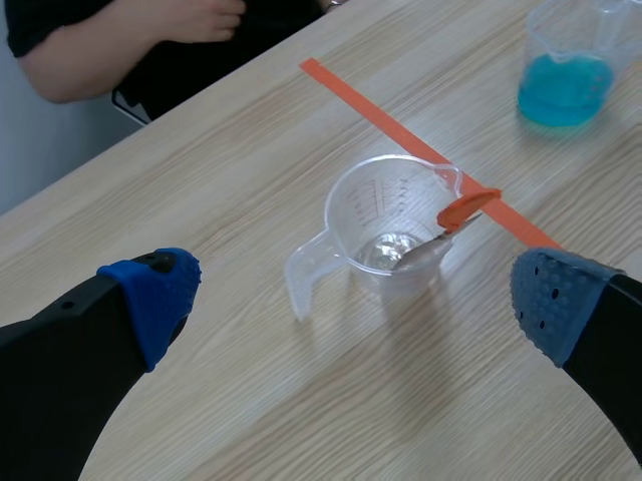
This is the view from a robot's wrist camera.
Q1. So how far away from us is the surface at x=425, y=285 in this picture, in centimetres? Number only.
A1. 33.0

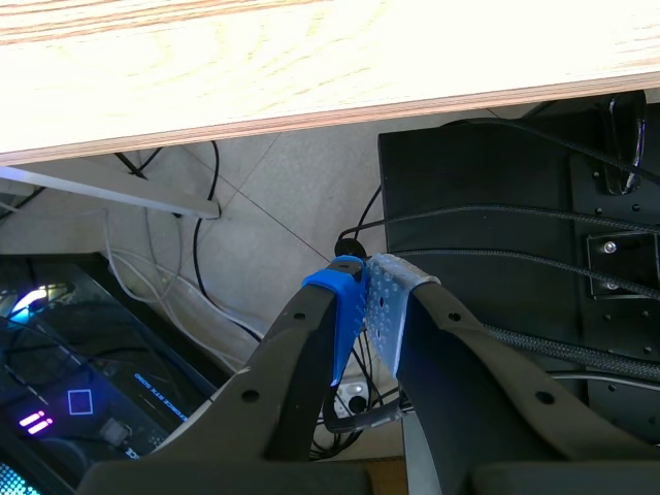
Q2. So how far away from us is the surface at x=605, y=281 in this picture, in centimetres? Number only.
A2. 32.8

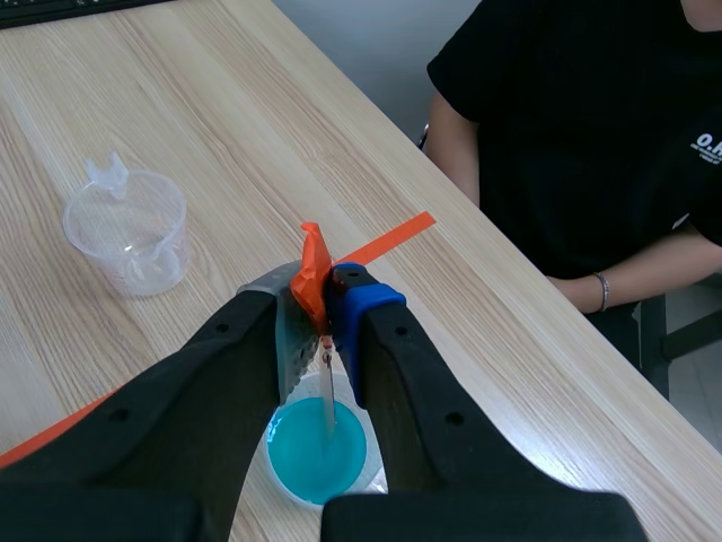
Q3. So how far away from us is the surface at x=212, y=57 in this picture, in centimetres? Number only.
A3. 60.0

